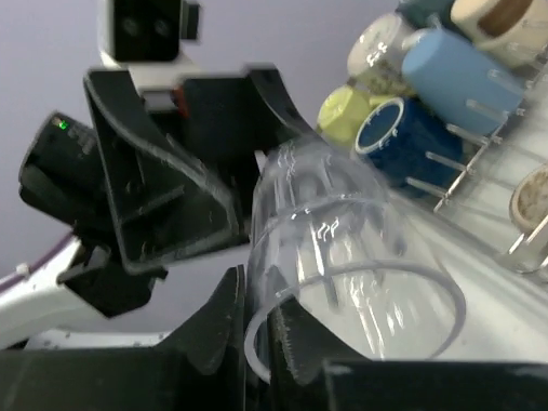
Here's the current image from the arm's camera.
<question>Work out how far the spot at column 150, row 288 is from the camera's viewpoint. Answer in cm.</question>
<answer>Approx. 35.3 centimetres.</answer>
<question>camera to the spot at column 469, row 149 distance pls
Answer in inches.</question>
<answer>Approx. 18.3 inches.</answer>
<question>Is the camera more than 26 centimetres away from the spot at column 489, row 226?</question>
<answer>Yes.</answer>
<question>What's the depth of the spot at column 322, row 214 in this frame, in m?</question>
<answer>Approx. 0.132 metres.</answer>
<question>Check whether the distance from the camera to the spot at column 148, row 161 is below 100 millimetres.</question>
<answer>No.</answer>
